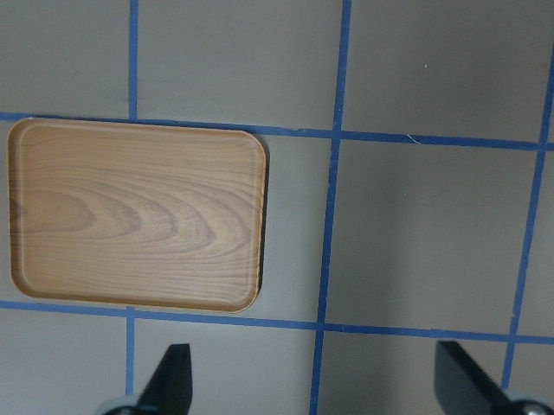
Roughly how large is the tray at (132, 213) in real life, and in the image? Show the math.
Real span ≈ 31.4 cm
Edges: (9, 206), (261, 223)
Apparent span = √((261 - 9)² + (223 - 206)²) = 253 px
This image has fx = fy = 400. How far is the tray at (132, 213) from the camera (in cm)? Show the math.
Distance from the camera = focal length · real span / apparent span = 400 · 31.4 / 253 = 49.6 cm
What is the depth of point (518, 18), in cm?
45.6
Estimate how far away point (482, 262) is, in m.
0.496
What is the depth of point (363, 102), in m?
0.473
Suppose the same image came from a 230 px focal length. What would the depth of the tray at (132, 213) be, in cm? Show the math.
Distance from the camera = focal length · real span / apparent span = 230 · 31.4 / 253 = 28.5 cm
